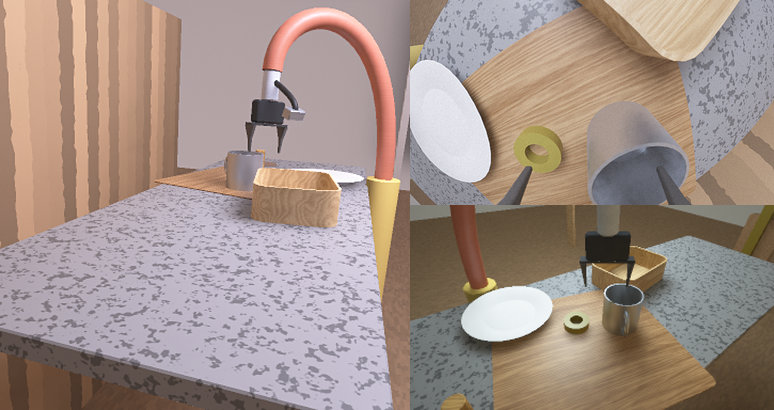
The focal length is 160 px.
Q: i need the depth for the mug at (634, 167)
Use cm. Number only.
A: 20.0
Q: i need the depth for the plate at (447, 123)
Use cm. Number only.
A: 18.9
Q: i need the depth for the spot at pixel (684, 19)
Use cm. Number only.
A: 15.7
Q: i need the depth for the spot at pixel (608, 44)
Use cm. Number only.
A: 16.9
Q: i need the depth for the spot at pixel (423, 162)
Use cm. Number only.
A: 23.0
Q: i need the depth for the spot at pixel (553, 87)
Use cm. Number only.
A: 18.3
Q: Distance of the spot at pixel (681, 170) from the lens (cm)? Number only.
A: 12.9
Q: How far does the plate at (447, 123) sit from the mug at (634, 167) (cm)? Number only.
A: 29.1
